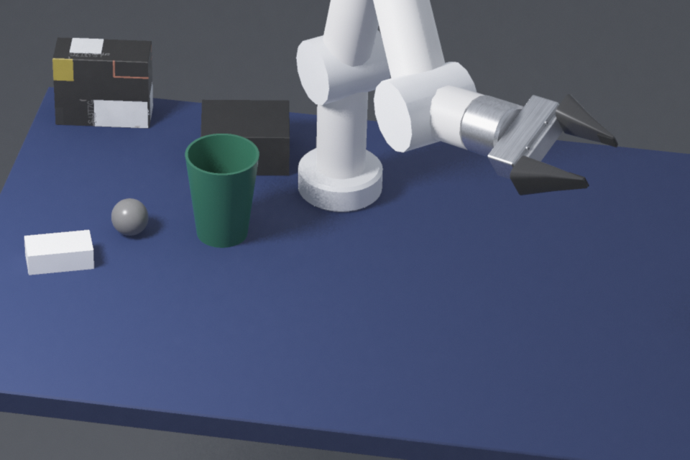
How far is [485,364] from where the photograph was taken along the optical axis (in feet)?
9.244

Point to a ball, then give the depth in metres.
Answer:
(129,217), 2.964 metres

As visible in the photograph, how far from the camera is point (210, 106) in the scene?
3116mm

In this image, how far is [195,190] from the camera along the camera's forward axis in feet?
9.636

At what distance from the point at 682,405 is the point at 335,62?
0.552m

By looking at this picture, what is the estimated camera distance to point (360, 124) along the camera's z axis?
300.1 cm

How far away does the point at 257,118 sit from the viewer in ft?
10.165

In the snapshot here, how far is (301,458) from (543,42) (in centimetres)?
131.5

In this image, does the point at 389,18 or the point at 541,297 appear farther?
the point at 541,297

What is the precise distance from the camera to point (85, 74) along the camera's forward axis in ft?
10.269

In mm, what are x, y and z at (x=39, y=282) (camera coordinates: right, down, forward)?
(-343, 59, 2916)

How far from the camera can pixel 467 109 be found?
2.609 metres

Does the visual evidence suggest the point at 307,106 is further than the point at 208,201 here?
Yes

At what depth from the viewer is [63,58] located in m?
3.119

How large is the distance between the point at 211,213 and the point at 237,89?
1.900 meters

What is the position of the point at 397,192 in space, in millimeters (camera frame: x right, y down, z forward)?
(62, -44, 3076)

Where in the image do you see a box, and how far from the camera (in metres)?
(254, 127), 3.082 metres

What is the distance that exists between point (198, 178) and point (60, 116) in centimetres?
31.8

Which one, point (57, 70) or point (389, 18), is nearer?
point (389, 18)
